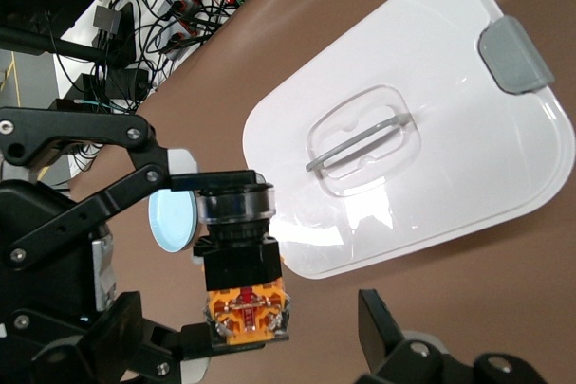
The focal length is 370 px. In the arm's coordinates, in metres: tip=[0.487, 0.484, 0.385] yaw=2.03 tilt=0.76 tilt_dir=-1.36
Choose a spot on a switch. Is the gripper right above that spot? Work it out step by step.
Switch: at (244, 266)
Going straight down, the gripper lands at: (431, 236)
Offset right in the image: about -0.015 m
Offset up in the image: about 0.010 m, after correcting for the viewing angle (in raw pixels, the point is below the landing spot)
Image right, in the arm's axes = (cos(yaw), sin(yaw)) = (cos(2.03), sin(2.03)) = (-0.443, 0.896)
Image up, in the arm's axes = (-sin(yaw), cos(yaw)) = (-0.896, -0.443)
Move = offset right * image right + offset up * image up = -0.015 * (-0.443, 0.896) + 0.010 * (-0.896, -0.443) = (-0.002, -0.018) m
Goal = tip + move = (0.487, 0.484) + (-0.002, -0.018) = (0.485, 0.466) m
Length of the move = sqrt((-0.002)^2 + (-0.018)^2) = 0.018 m
Lined up (within 0.02 m)? 0.018 < 0.02, so yes
